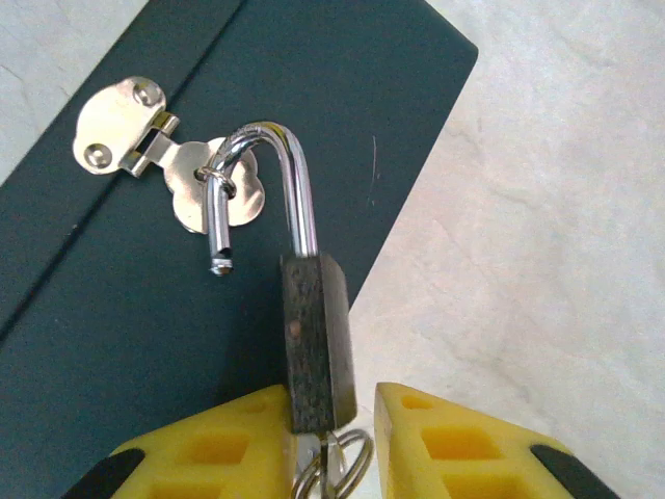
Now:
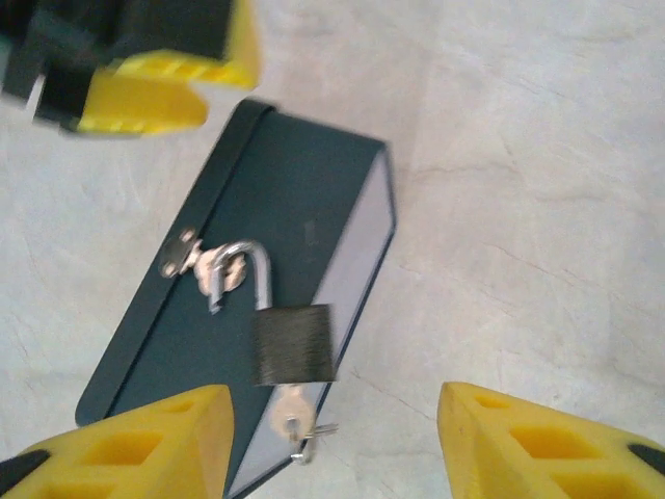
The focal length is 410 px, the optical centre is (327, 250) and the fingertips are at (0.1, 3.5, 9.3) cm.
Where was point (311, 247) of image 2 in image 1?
[373, 180]
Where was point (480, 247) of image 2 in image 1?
[427, 220]
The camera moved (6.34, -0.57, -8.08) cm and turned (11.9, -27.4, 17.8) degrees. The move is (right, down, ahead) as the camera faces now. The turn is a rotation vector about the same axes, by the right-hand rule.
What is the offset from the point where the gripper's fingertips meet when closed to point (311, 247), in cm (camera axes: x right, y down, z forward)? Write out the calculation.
Same point in image 1: (373, 180)
Lens distortion: small
With the camera's turn undone = (373, 180) rotated by (-11.9, 27.4, -17.8) degrees = (579, 215)
Disparity in x = 579 - 311 = 268 px
Pixels from centre = 579 - 327 = 252 px
Depth = (focal length × move right - pixels from centre × move ahead) / disparity = (410 × 6.34 - 252 × (-8.08)) / 268 = (2599.4 - (-2036.16)) / 268 = 4635.56 / 268 = 17.3 cm
Right of the camera = (x - centre x) × depth / focal length = (311 - 327) × 17.3 / 410 = -0.7 cm
Down from the camera = (y - centre y) × depth / focal length = (247 - 250) × 17.3 / 410 = -0.1 cm
Offset = (right, down, depth) - fingertips = (-0.7, -0.1, 17.3) - (0.1, 3.5, 9.3) = (-0.8, -3.6, 8.0) cm
Between the fingers? no
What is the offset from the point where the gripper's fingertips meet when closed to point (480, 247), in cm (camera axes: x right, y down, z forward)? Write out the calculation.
Same point in image 1: (427, 220)
Lens distortion: small
With the camera's turn undone = (427, 220) rotated by (-11.9, 27.4, -17.8) degrees = (676, 235)
Disparity in x = 676 - 480 = 196 px
Pixels from centre = 676 - 327 = 349 px
Depth = (focal length × move right - pixels from centre × move ahead) / disparity = (410 × 6.34 - 349 × (-8.08)) / 196 = (2599.4 - (-2819.92)) / 196 = 5419.32 / 196 = 27.6 cm
Right of the camera = (x - centre x) × depth / focal length = (480 - 327) × 27.6 / 410 = 10.3 cm
Down from the camera = (y - centre y) × depth / focal length = (247 - 250) × 27.6 / 410 = -0.2 cm
Offset = (right, down, depth) - fingertips = (10.3, -0.2, 27.6) - (0.1, 3.5, 9.3) = (10.2, -3.7, 18.3) cm
Between the fingers? no
